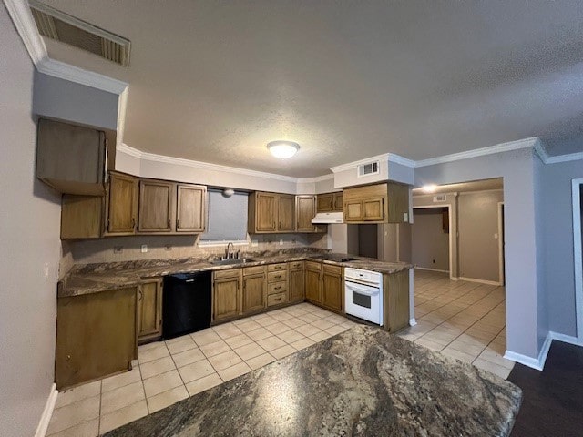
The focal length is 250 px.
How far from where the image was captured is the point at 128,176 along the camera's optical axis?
11.0ft

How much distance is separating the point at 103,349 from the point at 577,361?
5.28m

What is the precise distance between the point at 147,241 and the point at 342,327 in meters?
3.27

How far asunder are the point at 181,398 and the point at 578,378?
157 inches

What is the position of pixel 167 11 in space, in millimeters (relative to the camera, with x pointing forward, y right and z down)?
(1212, -613, -1022)

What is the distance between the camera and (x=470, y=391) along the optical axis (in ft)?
3.08

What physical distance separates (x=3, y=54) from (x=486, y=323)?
572 cm

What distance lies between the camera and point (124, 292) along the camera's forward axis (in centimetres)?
262

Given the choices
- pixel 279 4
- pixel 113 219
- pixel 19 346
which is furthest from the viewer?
pixel 113 219

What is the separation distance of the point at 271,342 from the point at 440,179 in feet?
11.0

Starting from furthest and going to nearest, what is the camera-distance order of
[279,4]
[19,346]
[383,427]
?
[19,346]
[279,4]
[383,427]

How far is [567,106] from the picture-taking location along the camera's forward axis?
2100mm

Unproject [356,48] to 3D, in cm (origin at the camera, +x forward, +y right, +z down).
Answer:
(145, 38, -100)

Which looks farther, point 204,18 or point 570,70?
point 570,70

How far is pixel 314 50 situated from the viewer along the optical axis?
1.46 m

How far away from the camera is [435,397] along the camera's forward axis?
903mm

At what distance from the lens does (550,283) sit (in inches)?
136

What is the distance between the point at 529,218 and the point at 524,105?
1.43 meters

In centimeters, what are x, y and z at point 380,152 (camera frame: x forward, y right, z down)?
(344, 124, -93)

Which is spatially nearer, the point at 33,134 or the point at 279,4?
the point at 279,4

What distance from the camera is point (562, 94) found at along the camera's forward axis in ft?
6.25

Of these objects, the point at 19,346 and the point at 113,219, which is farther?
the point at 113,219

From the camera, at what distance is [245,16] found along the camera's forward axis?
1.24m
